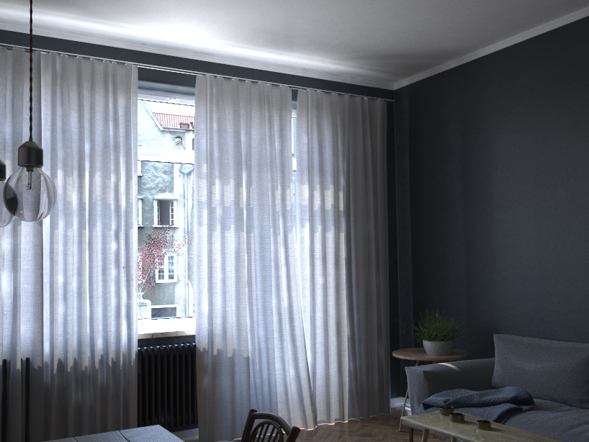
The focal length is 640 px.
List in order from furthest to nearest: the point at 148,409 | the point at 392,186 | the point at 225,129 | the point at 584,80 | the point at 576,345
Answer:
the point at 392,186, the point at 225,129, the point at 148,409, the point at 584,80, the point at 576,345

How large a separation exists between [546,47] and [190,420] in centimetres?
373

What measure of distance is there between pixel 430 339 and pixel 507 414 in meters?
1.21

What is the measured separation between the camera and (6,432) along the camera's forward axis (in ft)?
13.3

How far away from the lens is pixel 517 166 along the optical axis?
4772 mm

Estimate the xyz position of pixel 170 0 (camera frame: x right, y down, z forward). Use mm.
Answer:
(-784, -1392, 4060)

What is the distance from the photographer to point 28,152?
4.53ft

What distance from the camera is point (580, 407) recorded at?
12.7 ft

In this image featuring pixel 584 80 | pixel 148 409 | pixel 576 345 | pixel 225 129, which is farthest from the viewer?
pixel 225 129

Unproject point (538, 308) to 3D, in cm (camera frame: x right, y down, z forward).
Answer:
(176, 63, 457)

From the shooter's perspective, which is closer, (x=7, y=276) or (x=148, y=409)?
(x=7, y=276)

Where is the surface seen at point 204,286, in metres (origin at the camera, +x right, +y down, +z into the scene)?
(-0.68, 0.49, 4.77)

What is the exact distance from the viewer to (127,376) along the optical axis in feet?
14.5

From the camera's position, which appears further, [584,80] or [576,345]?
[584,80]

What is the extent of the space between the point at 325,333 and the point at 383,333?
23.1 inches

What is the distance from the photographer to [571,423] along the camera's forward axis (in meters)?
3.50

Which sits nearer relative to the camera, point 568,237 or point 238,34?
point 568,237

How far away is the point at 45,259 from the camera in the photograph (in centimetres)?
422

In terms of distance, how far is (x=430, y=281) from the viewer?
5.56 meters

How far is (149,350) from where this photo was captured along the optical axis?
4602mm

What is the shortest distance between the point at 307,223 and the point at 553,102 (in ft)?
6.77

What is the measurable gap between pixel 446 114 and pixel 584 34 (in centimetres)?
135

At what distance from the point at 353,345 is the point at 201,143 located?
2.09 m
